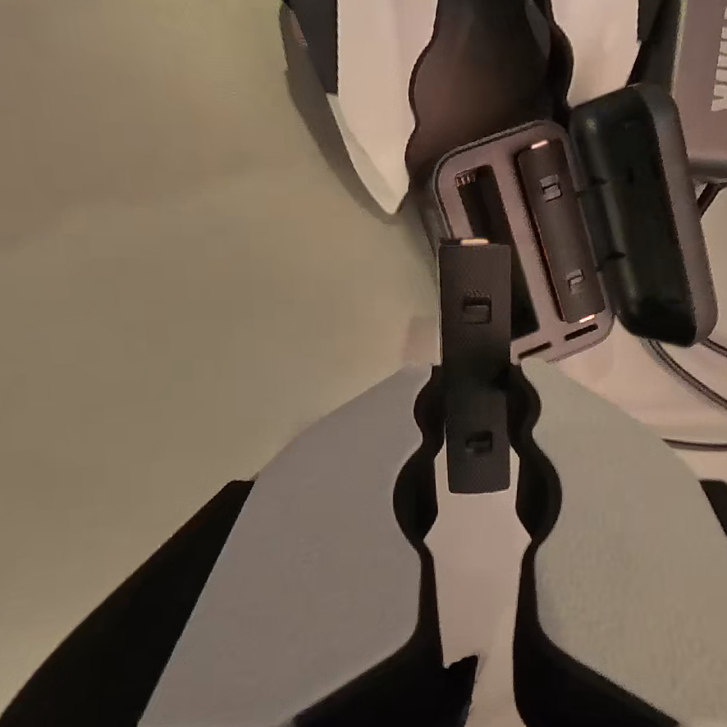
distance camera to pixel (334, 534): 3.4 inches
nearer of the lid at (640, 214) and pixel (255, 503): Pixel (255, 503)
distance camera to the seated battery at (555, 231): 8.1 inches
